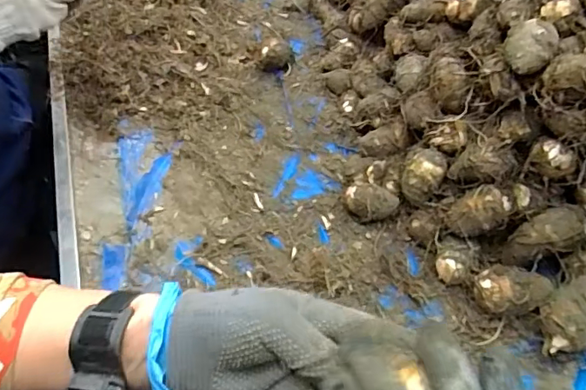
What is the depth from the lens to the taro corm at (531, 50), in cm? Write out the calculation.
Edge pixels: (531, 18), (531, 74)
Real size across the view ~ 5.1 cm
Apparent size = 74 - 18 = 56 px
Focal length ~ 500 px
Depth = focal length * real size / apparent size = 500 * 5.1 / 56 = 45.5 cm
